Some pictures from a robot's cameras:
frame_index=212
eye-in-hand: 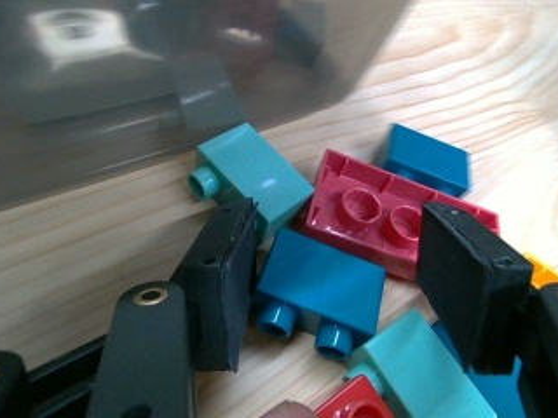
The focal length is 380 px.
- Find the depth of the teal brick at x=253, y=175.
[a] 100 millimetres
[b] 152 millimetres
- a
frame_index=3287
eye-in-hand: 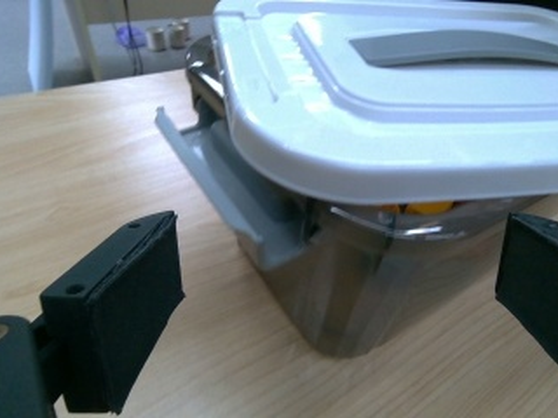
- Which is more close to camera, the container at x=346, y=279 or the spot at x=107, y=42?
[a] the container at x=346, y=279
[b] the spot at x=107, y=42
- a
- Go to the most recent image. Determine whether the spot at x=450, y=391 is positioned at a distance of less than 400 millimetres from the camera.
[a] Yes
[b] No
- a
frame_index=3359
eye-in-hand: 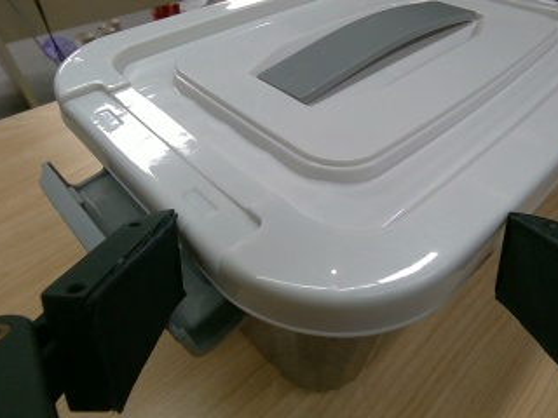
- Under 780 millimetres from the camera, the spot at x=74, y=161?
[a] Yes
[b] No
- a
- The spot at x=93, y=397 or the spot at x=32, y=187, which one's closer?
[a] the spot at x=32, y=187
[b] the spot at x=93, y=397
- b
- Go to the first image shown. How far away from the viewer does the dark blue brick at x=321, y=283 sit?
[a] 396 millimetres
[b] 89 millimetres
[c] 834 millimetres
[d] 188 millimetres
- b
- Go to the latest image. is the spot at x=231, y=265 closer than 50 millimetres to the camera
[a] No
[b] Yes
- a
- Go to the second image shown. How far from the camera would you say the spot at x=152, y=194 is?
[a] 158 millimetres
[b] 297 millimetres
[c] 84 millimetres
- b
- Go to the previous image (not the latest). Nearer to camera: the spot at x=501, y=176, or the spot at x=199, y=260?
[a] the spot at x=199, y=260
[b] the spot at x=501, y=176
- b
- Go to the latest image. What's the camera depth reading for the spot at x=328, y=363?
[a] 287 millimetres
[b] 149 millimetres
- b
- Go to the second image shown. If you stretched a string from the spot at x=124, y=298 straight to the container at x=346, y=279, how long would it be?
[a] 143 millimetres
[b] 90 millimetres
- b
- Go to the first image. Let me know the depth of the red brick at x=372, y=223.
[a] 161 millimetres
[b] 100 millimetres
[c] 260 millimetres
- b
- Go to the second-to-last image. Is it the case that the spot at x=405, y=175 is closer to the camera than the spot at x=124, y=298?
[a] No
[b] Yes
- a
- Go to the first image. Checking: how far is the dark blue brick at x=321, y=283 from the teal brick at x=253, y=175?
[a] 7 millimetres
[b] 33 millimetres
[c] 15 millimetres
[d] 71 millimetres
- b
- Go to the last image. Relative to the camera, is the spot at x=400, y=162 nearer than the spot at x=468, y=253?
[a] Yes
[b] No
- b
